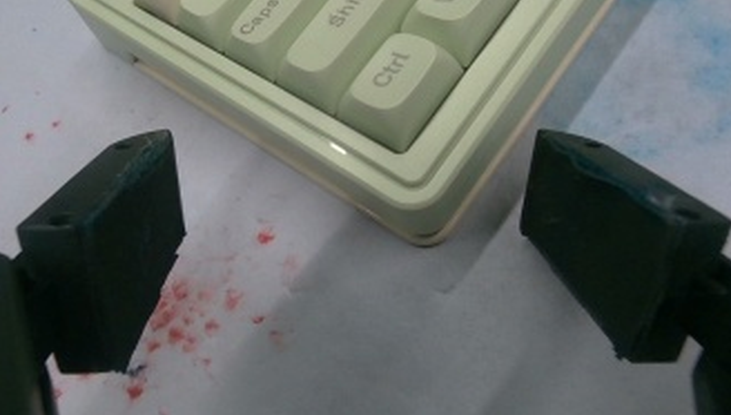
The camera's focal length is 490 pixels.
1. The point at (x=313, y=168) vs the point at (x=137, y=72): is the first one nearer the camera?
Yes
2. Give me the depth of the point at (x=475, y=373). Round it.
It's 10 cm away.
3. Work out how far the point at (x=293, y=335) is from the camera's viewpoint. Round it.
Its depth is about 11 cm.
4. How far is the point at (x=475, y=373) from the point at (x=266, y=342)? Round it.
That's roughly 5 cm.
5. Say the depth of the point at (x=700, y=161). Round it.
I'd say 10 cm.
